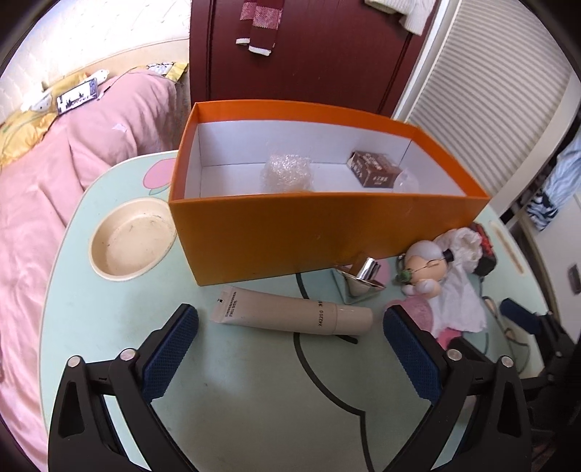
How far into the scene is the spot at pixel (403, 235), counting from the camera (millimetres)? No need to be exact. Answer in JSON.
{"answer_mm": 133}
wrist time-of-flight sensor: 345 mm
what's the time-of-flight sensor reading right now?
it's reading 345 mm.
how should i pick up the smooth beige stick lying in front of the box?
grip it gently across its narrow middle and lift straight up so it doesn't roll or slip.
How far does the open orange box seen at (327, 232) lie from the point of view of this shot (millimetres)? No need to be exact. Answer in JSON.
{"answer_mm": 109}
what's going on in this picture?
a gripper with dark, round-tipped fingers is reaching over a pale table with an orange-sided open box, a smooth beige stick and some small trinkets, with pink fabric and a dark red door behind.
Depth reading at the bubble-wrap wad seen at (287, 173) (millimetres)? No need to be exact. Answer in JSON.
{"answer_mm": 160}
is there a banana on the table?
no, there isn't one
